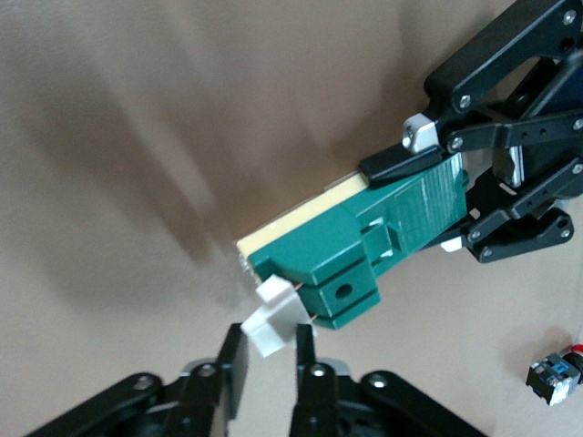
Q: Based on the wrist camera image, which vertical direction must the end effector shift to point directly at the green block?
Up.
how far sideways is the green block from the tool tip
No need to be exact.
Right by 3 cm.
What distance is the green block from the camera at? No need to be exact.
Approximately 15 cm.
